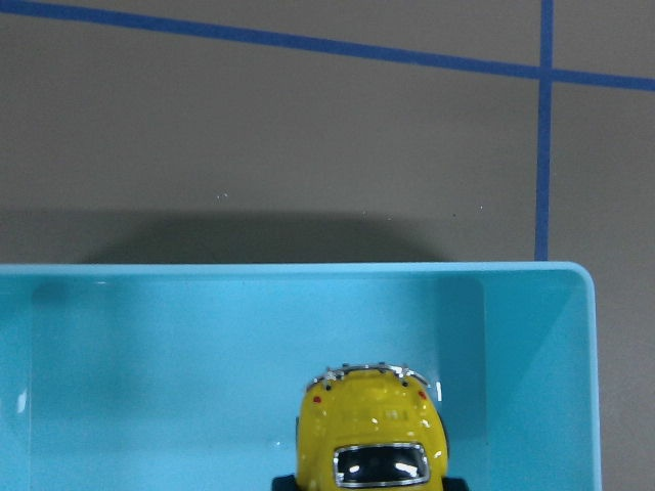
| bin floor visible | yes |
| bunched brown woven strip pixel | not found |
